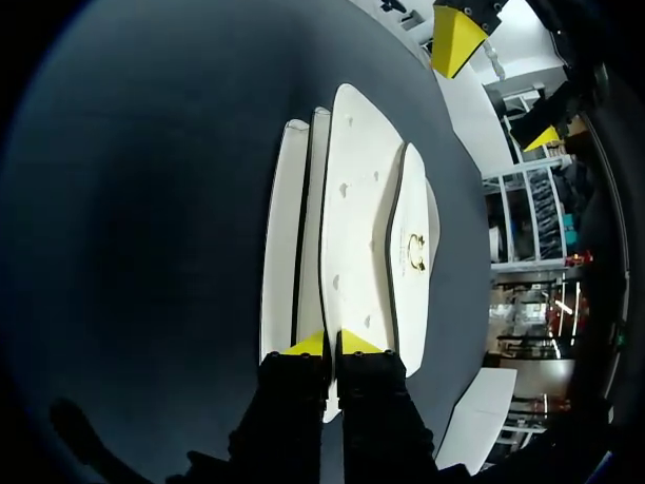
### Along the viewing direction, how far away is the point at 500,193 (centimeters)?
Close to 219.6 cm.

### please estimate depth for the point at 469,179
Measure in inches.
Maybe 19.8 in.

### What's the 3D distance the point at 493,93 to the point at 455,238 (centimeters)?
Best guess: 299.8 cm.

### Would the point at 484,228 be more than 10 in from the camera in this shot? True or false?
True

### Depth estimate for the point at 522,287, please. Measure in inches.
It's about 81.8 in away.

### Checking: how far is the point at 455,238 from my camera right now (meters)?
About 0.361 m.

